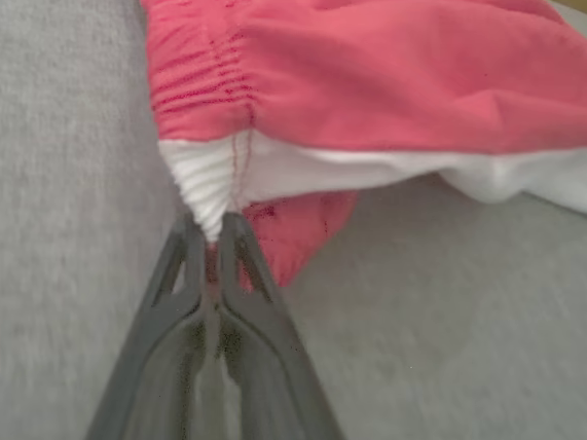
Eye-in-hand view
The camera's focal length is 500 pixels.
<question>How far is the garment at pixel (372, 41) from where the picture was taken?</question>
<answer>13.2 centimeters</answer>
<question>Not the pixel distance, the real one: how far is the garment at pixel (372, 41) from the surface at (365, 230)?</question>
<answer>5.1 centimeters</answer>
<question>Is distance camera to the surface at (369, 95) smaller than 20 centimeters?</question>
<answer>yes</answer>
